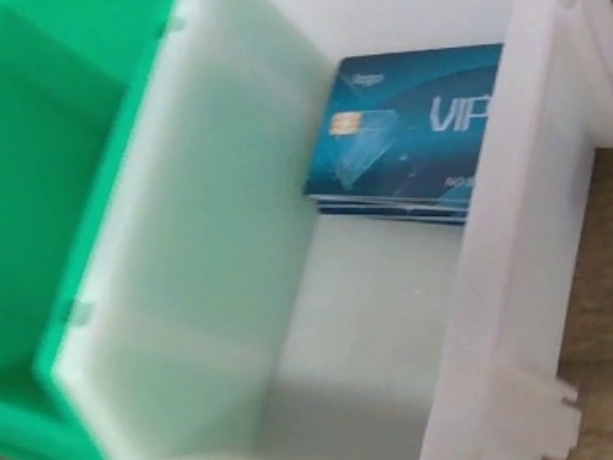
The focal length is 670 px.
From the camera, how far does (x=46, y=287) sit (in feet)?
0.989

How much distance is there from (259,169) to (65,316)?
0.075 meters

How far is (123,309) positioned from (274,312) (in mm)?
61

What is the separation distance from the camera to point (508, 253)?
0.120 meters

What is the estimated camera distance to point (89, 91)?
315 mm

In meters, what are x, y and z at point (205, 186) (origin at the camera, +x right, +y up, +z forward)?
(-0.030, 0.013, 0.209)

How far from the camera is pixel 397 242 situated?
225 mm

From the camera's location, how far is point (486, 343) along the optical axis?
0.117 meters

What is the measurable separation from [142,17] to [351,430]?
0.559ft

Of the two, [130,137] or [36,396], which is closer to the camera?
[130,137]

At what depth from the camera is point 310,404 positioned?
8.76 inches

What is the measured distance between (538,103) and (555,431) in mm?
81

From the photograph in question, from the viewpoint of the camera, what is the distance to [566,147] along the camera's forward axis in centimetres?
16.6

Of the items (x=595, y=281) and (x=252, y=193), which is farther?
(x=252, y=193)

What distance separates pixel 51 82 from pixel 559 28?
0.231 metres

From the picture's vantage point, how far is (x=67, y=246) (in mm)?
308

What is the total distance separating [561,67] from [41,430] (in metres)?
0.202

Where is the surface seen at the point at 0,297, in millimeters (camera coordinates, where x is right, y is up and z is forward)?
(-124, -28, 288)

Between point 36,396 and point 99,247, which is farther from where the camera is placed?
point 36,396

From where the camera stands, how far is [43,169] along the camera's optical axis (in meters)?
0.300

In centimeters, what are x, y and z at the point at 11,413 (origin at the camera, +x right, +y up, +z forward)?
(-10.5, -6.6, 24.9)

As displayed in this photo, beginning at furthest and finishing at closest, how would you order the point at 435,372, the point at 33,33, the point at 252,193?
1. the point at 33,33
2. the point at 252,193
3. the point at 435,372

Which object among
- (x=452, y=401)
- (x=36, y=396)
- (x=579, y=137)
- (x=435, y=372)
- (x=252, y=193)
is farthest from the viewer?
(x=36, y=396)
